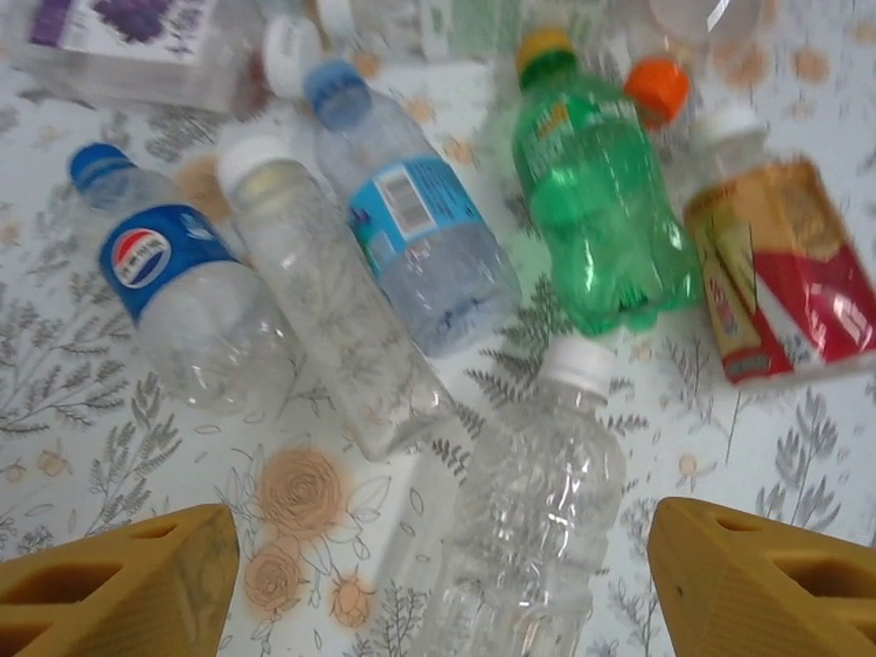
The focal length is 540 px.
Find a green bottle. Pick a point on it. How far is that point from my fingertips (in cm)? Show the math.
Where the fingertips would meet: at (443, 529), depth ≈ 9.3 cm
Green bottle: at (624, 260), depth ≈ 22.2 cm
Forward = object depth − fingertip depth = 22.2 − 9.3 = 12.9 cm
Right of the fingertips ≈ 7.8 cm
Down from the fingertips ≈ -6.3 cm
Distance = √(forward² + right² + down²) = √(12.9² + 7.8² + (-6.3)²) = 16.3 cm
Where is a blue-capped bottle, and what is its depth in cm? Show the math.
Location: (442, 270)
Edge pixels: (353, 230), (452, 170)
Span in pixels = √((452 − 353)² + (230 − 170)²) = 116 px
True span ≈ 4.8 cm
Depth = focal length × true span / span in pixels = 540 × 4.8 / 116 = 22.3 cm
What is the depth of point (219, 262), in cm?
23.3
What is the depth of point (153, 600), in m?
0.069
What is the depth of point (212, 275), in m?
0.227
